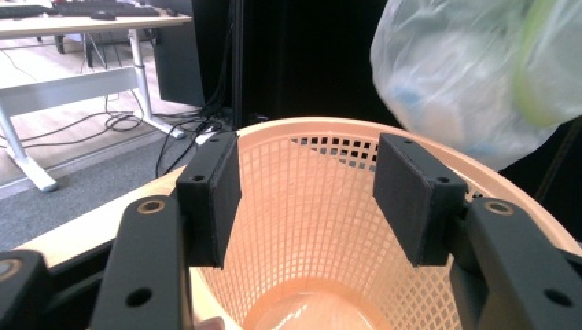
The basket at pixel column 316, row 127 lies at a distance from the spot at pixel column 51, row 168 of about 1790 mm.
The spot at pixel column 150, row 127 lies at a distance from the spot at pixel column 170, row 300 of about 2196 mm.
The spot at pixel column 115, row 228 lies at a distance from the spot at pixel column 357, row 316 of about 402 mm.
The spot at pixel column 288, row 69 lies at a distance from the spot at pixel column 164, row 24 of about 674 mm.
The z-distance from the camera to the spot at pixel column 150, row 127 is 2017 mm.
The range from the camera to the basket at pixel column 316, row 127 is 308 mm.
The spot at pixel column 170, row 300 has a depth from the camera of 50 mm.
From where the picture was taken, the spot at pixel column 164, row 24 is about 1509 mm away.
